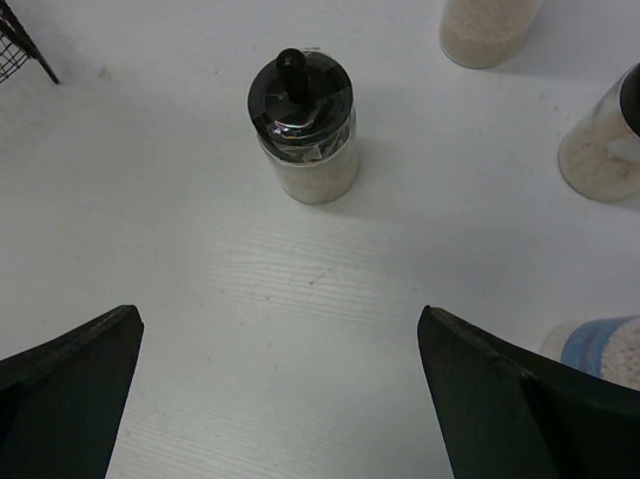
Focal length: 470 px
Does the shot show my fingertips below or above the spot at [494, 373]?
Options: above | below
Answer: above
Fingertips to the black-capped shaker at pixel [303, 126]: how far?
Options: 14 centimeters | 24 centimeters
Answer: 14 centimeters
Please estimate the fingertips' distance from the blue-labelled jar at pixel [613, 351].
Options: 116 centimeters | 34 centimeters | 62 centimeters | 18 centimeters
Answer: 18 centimeters
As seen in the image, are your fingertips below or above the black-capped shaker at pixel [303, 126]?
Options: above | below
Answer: below
